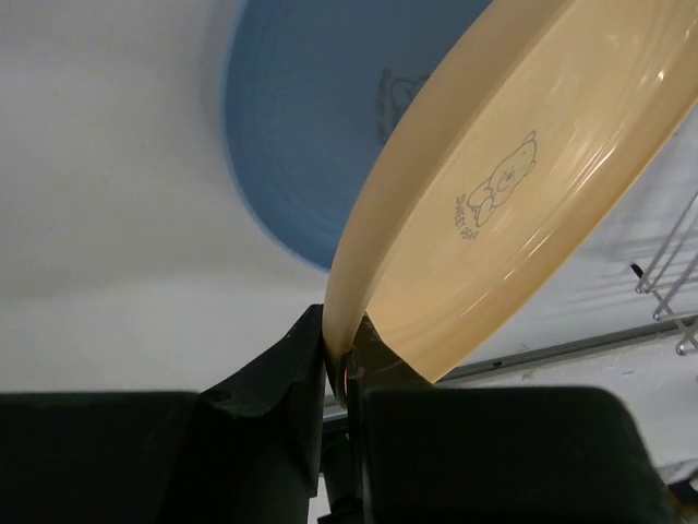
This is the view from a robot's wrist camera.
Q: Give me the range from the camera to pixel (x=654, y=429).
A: 65.2 centimeters
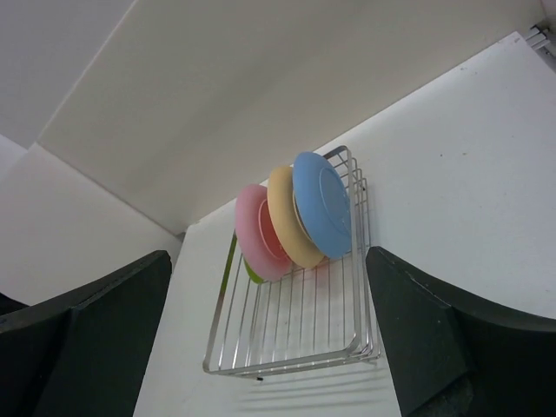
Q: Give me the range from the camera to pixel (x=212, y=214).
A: 117.9 centimeters
